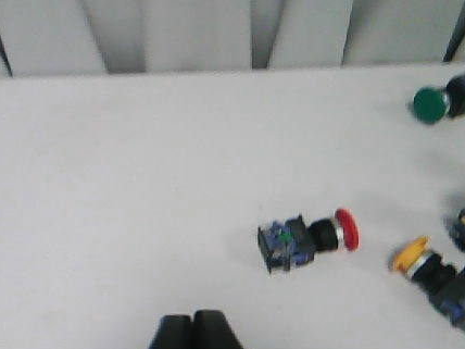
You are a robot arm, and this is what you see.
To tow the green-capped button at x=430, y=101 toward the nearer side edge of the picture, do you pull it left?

no

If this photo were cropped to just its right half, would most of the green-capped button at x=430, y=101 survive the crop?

yes

